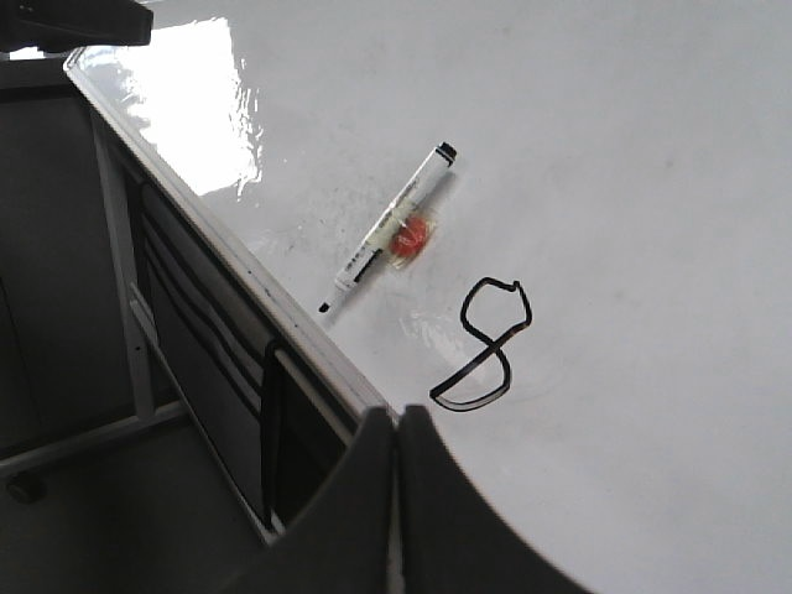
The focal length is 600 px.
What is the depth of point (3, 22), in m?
0.334
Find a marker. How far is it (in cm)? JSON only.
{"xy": [441, 157], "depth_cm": 42.1}
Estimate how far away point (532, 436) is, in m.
0.315
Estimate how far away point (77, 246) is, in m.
1.037
